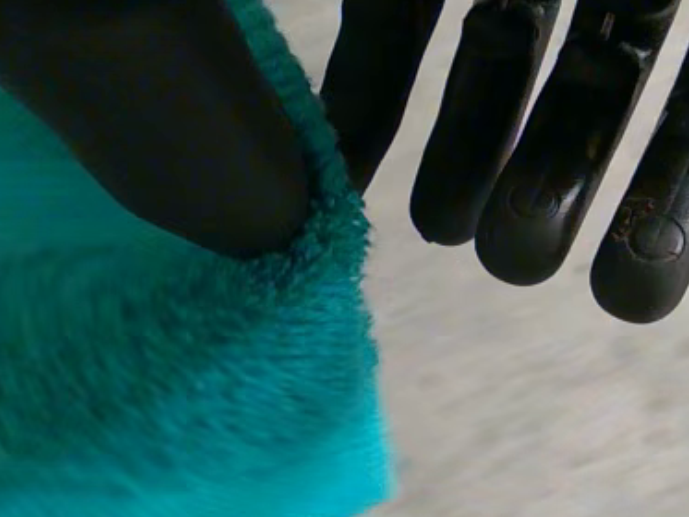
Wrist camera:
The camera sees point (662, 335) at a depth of 22.1 in.
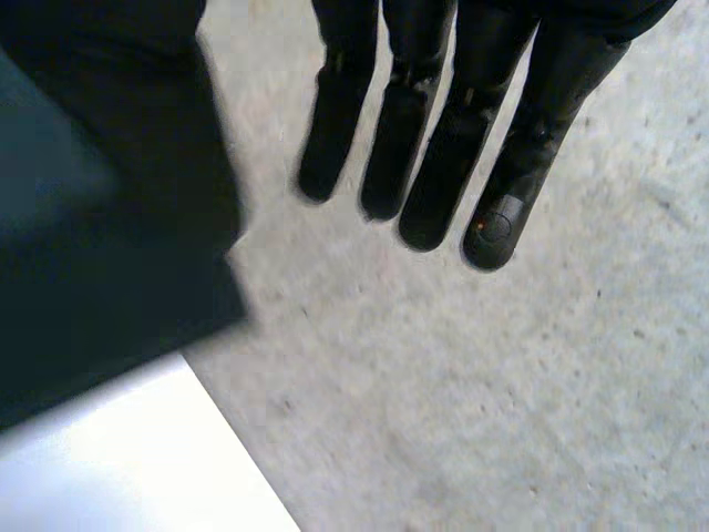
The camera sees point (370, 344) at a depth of 21.0 in.
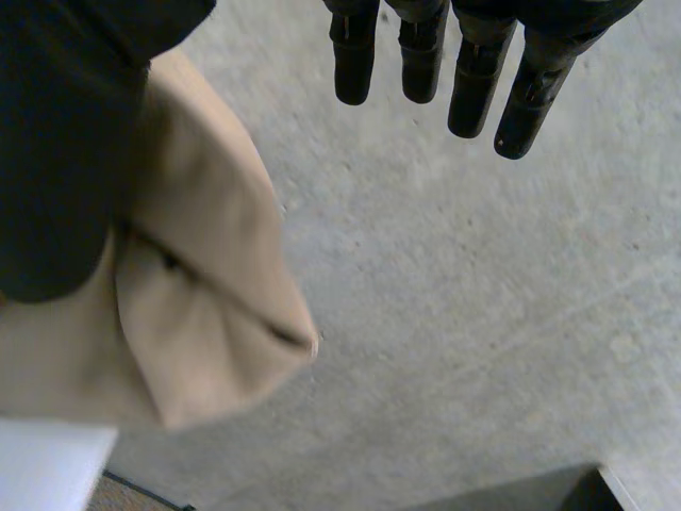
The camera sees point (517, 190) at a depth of 22.1 in.
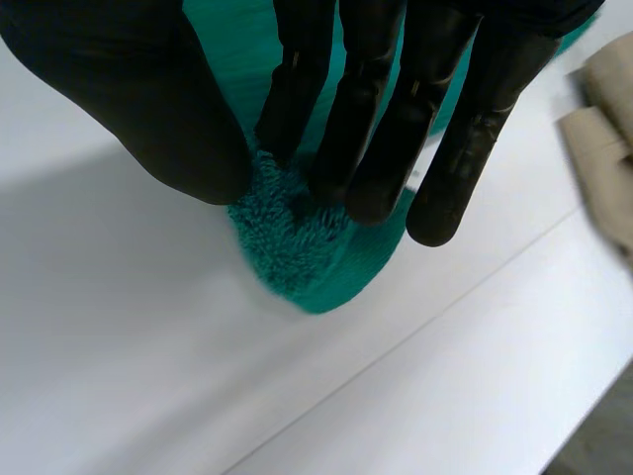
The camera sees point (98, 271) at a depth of 6.2 in.
